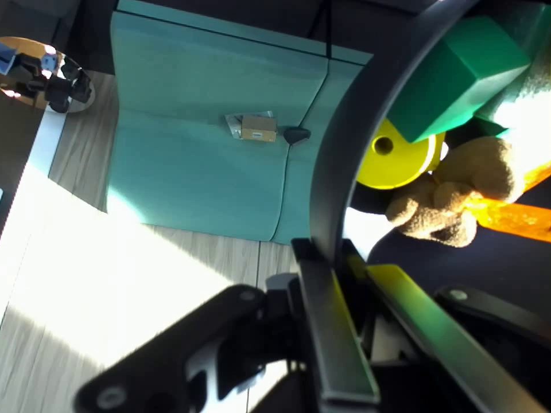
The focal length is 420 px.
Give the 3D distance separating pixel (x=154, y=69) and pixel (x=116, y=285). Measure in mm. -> About 896 mm.
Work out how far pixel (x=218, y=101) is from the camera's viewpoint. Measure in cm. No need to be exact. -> About 169 cm.
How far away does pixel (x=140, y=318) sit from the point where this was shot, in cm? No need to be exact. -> The camera is 170 cm from pixel (x=140, y=318).
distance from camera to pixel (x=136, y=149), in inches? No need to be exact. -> 71 in.
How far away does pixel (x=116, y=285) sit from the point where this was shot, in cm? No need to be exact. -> The camera is 174 cm from pixel (x=116, y=285).
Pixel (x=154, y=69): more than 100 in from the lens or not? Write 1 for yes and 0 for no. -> 0
